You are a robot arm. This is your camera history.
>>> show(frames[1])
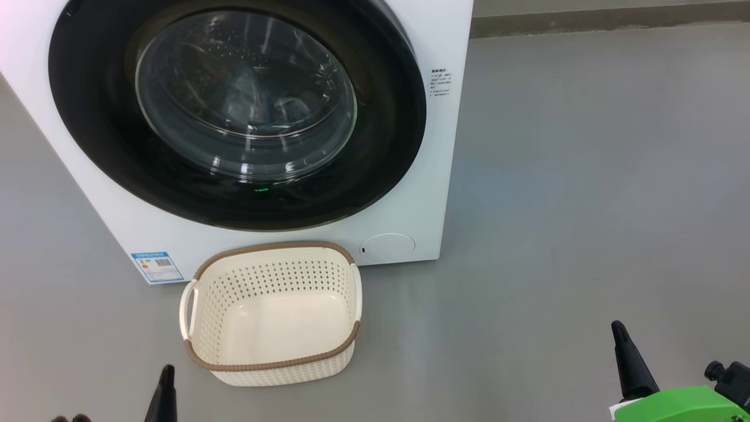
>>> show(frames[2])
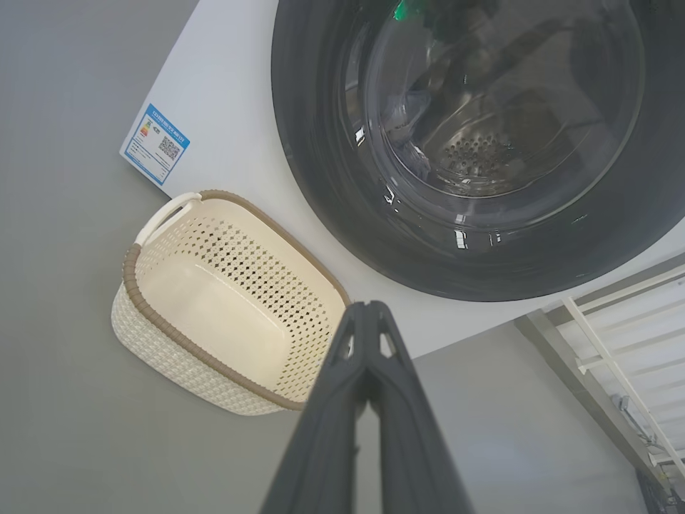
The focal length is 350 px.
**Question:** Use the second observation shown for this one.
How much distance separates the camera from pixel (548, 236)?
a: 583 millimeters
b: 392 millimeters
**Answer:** b

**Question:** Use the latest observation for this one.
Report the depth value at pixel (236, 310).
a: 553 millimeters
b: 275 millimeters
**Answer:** a

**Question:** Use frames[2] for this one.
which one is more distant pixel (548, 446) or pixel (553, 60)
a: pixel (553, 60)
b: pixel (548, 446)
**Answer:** b

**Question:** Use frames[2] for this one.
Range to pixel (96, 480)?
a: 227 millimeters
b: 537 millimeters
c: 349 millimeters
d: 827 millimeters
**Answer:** c

